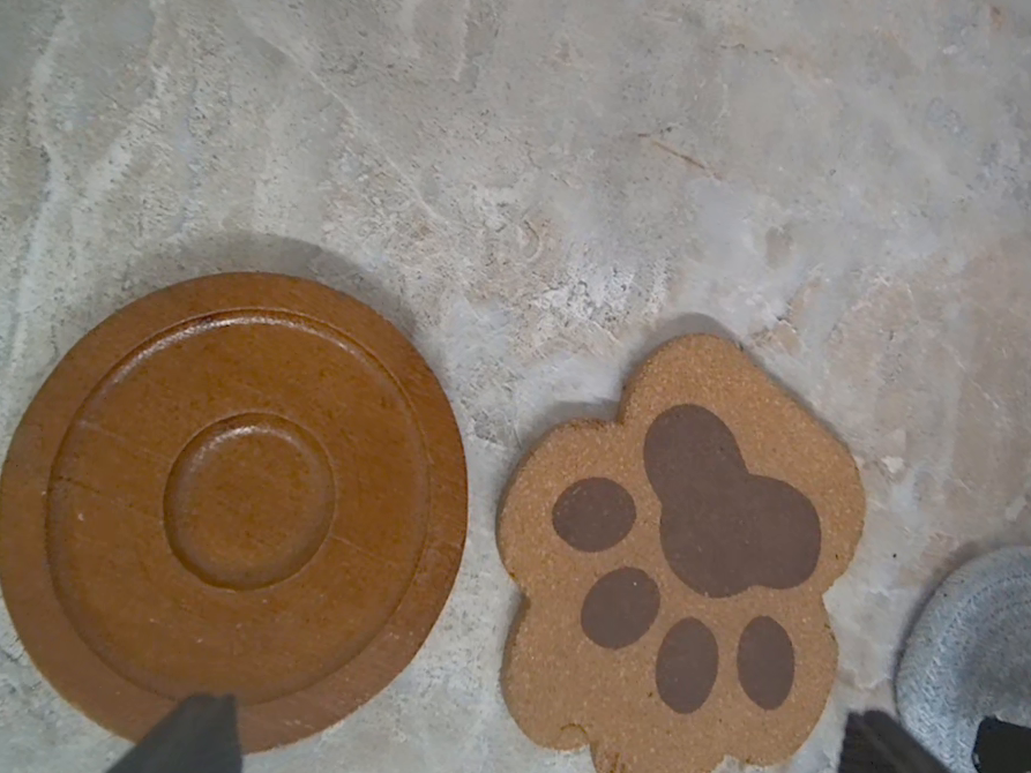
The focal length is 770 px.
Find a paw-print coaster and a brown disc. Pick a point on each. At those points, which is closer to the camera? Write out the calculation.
Paw-print coaster: pixel (681, 520), depth: about 23.2 cm
Brown disc: pixel (234, 478), depth: about 19.6 cm
Compare the depths: 19.6 < 23.2
Closer to the camera: brown disc
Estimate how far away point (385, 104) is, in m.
0.22
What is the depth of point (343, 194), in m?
0.22
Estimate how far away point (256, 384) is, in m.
0.20
